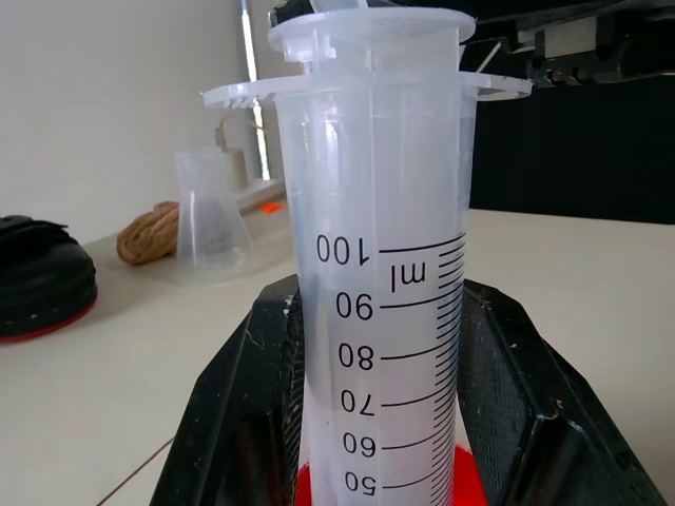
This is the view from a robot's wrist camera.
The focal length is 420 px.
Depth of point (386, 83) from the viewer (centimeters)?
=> 6.7 cm
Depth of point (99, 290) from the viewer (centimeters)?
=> 43.4 cm
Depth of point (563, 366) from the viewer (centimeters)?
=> 6.4 cm
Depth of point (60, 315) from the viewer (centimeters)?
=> 36.0 cm
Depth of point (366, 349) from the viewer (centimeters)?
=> 7.9 cm
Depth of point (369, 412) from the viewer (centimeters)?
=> 8.3 cm
